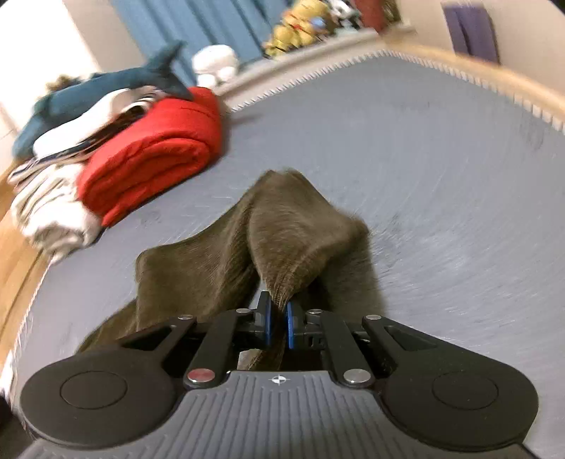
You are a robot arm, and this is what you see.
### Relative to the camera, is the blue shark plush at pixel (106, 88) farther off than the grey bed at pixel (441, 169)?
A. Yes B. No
A.

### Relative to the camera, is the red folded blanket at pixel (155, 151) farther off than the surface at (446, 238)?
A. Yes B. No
A.

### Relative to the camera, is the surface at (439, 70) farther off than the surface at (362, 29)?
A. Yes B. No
B.

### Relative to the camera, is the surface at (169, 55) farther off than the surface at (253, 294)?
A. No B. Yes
B.

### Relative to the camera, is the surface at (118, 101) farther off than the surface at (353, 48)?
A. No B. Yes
A.

